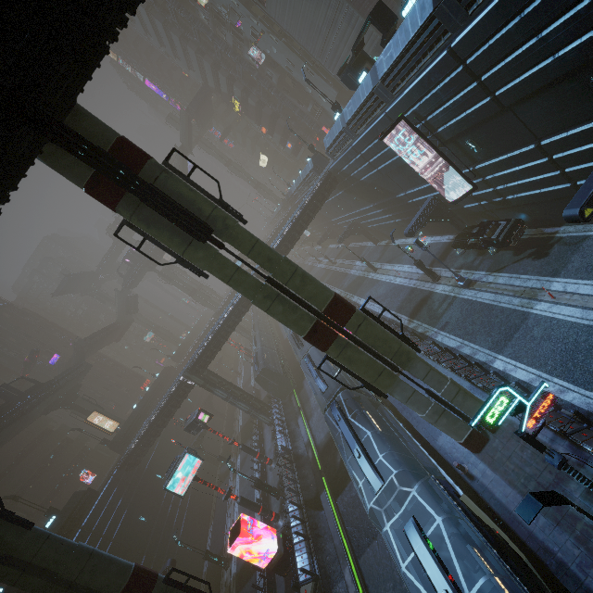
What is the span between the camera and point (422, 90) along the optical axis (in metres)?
15.1

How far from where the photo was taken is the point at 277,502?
2486 cm

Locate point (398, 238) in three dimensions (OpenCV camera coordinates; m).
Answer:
(12.53, -7.09, 36.28)

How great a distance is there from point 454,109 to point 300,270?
1204 cm

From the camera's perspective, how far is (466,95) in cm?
1384

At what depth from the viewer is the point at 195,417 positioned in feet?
86.3

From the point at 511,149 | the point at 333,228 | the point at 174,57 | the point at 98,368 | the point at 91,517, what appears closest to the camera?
the point at 511,149

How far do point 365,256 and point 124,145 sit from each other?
36451 millimetres

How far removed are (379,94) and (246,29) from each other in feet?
115

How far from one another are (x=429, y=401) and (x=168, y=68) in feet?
294

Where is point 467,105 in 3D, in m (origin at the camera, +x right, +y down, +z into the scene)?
(8.21, -9.19, 14.23)

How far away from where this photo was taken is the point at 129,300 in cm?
6316

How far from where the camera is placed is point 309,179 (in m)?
39.5

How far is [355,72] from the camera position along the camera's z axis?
21094mm

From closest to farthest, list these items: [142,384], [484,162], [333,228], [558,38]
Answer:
[558,38]
[484,162]
[333,228]
[142,384]

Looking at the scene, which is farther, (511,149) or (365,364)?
(511,149)

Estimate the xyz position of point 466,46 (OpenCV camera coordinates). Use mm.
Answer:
(6859, -10073, 11961)

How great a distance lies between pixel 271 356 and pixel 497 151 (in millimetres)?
34979

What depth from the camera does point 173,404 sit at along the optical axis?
3216cm

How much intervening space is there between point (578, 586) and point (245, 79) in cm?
6284

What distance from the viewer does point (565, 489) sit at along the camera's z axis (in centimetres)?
1059

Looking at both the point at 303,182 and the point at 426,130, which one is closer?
the point at 426,130
